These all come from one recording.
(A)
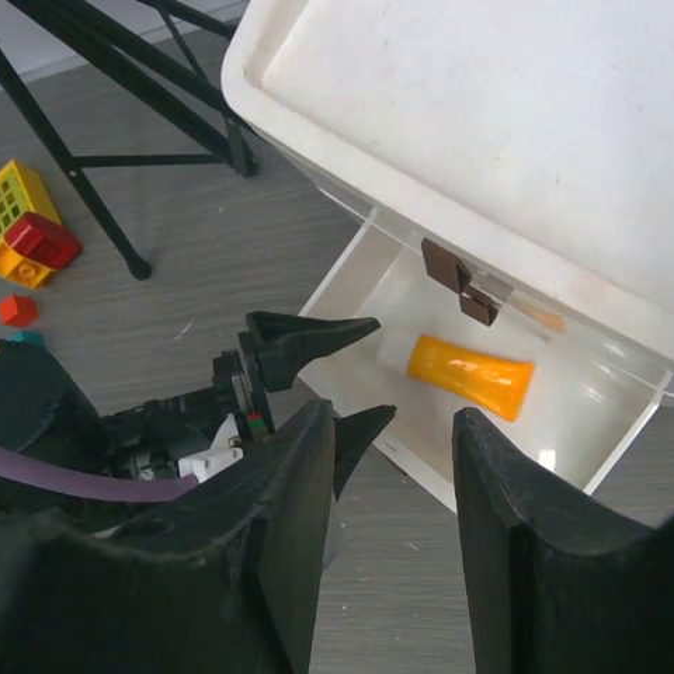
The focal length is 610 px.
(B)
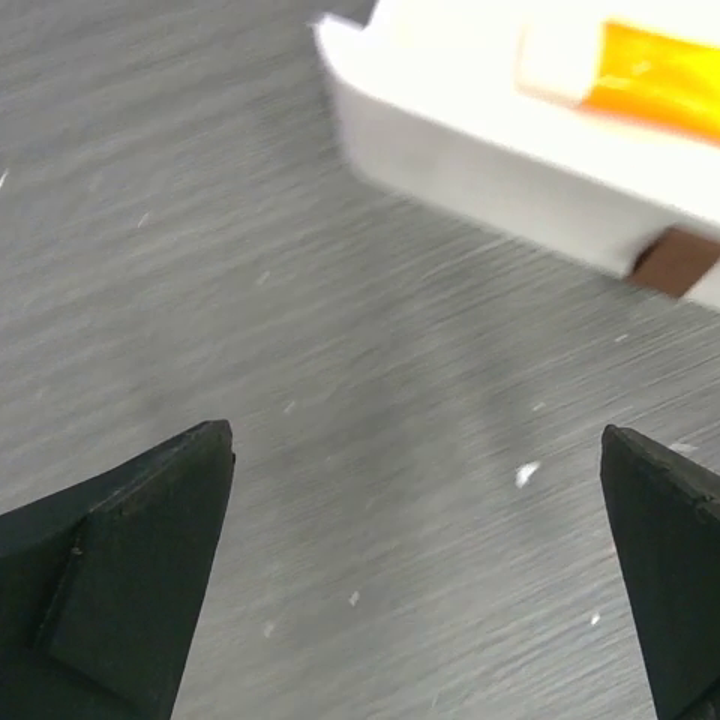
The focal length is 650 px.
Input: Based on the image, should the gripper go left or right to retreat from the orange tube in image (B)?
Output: left
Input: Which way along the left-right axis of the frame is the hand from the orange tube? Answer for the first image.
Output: left
